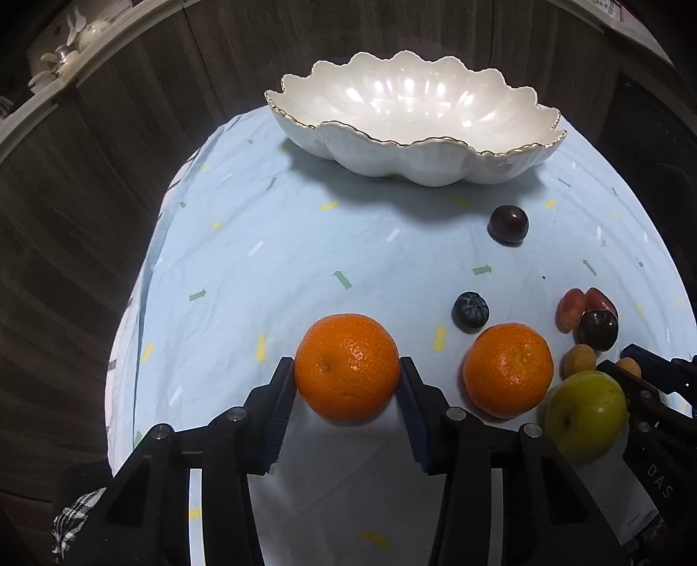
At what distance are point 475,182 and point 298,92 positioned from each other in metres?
0.208

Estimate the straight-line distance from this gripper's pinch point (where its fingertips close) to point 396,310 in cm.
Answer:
4.2

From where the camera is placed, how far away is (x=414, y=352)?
13.4 centimetres

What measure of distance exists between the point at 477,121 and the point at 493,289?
228 mm

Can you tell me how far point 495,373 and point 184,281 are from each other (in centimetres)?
20.1

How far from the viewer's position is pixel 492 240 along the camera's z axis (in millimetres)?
164

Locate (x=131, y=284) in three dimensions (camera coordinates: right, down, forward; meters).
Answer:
(-0.600, -0.033, 0.577)

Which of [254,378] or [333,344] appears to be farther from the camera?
[254,378]

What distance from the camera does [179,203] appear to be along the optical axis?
21.9 centimetres

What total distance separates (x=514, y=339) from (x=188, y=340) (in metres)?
0.181

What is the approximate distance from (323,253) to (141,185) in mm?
738

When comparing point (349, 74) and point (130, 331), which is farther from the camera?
point (349, 74)

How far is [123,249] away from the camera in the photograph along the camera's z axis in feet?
1.793

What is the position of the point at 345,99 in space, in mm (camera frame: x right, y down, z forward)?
(0, -236, 259)

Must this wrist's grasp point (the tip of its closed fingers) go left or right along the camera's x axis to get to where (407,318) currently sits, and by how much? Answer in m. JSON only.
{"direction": "right", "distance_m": 0.034}

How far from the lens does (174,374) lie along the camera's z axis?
5.45 inches

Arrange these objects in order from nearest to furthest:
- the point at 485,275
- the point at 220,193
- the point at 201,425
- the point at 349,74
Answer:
the point at 201,425 → the point at 485,275 → the point at 220,193 → the point at 349,74

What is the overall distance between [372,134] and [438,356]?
22.3cm

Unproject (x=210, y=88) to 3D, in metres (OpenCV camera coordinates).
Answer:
(-0.281, -0.433, 0.379)

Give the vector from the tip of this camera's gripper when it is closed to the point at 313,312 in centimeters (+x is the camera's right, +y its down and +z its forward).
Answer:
(-1.8, -2.6, 2.0)

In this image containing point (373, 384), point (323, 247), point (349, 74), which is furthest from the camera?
point (349, 74)

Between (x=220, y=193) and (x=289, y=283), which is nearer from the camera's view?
(x=289, y=283)

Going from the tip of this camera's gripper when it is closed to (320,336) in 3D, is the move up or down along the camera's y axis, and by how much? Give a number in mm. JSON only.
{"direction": "up", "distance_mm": 18}

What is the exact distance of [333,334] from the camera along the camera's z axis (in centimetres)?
10.8

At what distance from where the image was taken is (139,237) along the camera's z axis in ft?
2.007

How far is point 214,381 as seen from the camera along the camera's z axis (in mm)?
135

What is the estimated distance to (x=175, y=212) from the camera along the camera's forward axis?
0.698 feet
